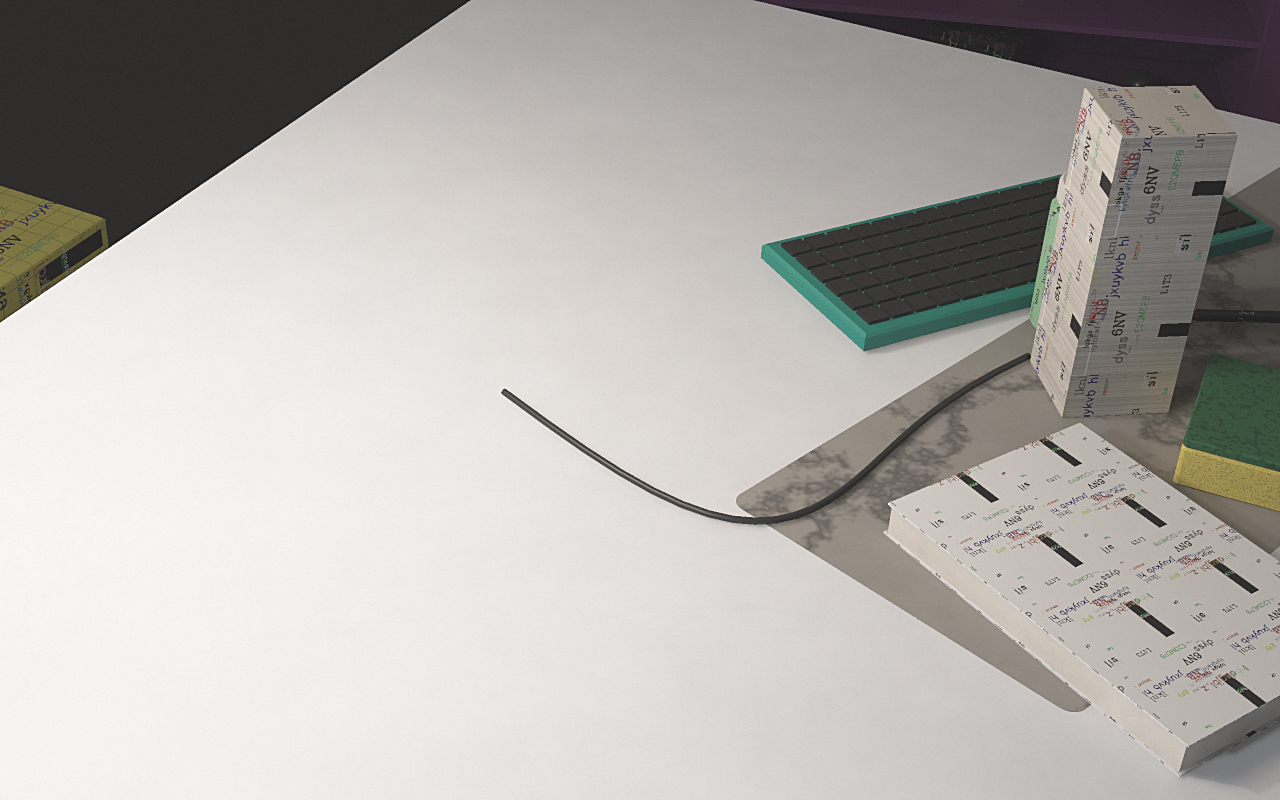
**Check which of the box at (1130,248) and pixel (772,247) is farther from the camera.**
pixel (772,247)

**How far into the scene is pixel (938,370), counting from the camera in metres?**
1.26

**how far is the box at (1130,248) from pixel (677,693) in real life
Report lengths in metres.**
0.40

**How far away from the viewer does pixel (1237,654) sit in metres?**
1.01

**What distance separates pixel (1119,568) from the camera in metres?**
1.07

